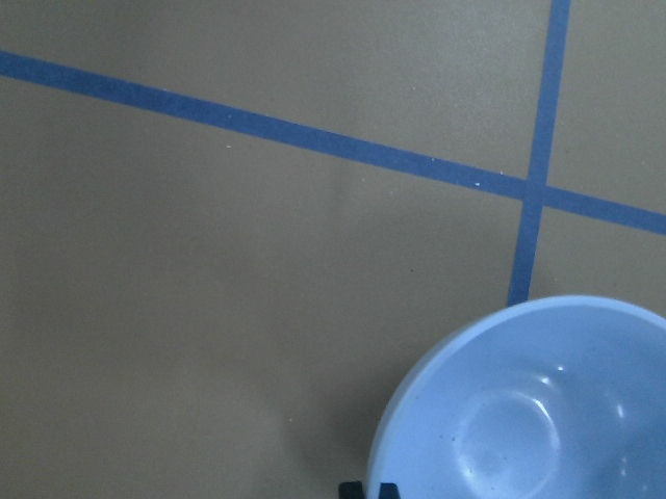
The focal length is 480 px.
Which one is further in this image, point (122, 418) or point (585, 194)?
point (585, 194)

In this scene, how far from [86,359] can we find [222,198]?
82 mm

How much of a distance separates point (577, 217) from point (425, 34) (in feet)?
0.359

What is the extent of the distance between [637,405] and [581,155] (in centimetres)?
11.3

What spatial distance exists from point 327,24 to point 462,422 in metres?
0.177

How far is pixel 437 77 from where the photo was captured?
21.7 centimetres

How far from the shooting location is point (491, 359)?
18.8 centimetres

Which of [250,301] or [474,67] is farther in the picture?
[474,67]

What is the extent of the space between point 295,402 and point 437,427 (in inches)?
2.28

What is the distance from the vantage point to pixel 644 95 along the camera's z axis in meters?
0.234

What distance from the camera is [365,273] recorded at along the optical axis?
20.7 cm

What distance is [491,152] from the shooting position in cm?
21.9

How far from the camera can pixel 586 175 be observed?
22.7 cm

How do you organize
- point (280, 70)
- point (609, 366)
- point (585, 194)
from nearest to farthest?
point (609, 366), point (280, 70), point (585, 194)

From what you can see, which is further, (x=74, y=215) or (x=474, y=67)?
(x=474, y=67)

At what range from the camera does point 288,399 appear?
0.199m

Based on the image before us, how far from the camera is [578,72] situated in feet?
0.751

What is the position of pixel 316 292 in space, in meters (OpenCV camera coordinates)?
(-0.007, 0.017, 0.203)

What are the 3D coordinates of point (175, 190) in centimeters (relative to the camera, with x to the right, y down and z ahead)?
(-6.4, -2.5, 19.6)

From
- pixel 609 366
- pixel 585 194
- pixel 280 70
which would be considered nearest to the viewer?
pixel 609 366

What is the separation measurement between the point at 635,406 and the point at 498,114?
13.4 centimetres

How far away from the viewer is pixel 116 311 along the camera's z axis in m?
0.190

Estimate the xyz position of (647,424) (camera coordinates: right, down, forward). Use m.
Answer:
(0.120, 0.066, 0.183)
